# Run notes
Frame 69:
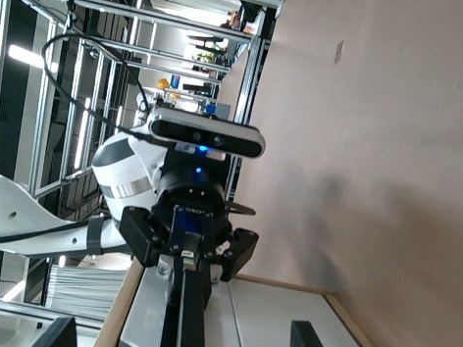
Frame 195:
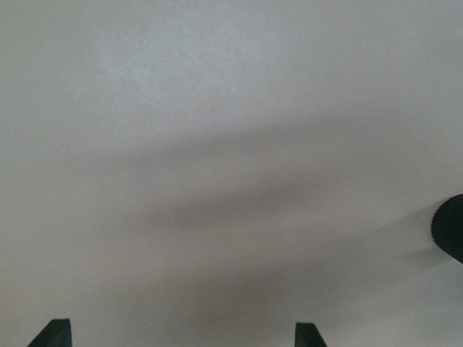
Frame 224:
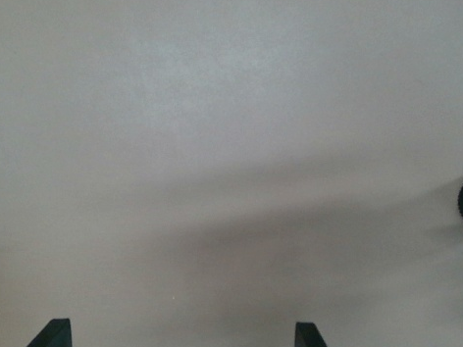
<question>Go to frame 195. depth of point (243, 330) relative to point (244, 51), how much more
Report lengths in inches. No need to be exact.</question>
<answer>3 in</answer>
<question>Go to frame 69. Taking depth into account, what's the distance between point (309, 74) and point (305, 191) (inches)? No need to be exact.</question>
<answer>9 in</answer>
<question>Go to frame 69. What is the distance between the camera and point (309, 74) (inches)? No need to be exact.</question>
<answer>27 in</answer>
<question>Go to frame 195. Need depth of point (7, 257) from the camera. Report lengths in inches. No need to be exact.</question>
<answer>21 in</answer>
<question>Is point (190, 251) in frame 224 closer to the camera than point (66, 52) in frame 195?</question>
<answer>no</answer>
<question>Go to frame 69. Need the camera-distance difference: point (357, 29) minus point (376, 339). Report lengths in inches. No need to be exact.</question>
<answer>8 in</answer>
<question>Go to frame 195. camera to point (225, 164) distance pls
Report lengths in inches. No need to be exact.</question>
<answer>21 in</answer>
